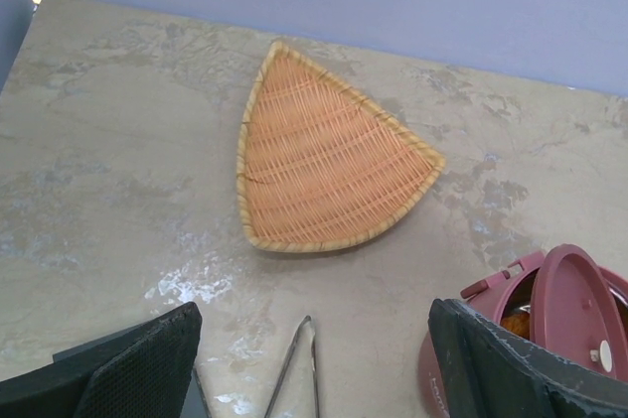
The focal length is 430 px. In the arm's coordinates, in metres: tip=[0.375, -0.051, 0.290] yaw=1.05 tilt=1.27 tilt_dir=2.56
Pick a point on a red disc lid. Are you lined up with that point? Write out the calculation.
Red disc lid: at (575, 317)
Where the gripper would land if it went straight down: (283, 381)
Offset right in the picture ≈ 0.187 m
Offset up in the picture ≈ 0.029 m
Picture right, in the arm's axes = (cos(yaw), sin(yaw)) = (cos(1.05), sin(1.05)) = (0.498, 0.867)
Picture up, in the arm's axes = (-sin(yaw), cos(yaw)) = (-0.867, 0.498)
Move = offset right × picture right + offset up × picture up = 0.187 × (0.498, 0.867) + 0.029 × (-0.867, 0.498) = (0.068, 0.177) m
Target = tip + move = (0.375, -0.051) + (0.068, 0.177) = (0.443, 0.126) m
Length of the move = √(0.068² + 0.177²) = 0.190 m
Lined up (within 0.02 m)? 0.190 ≥ 0.02, so no
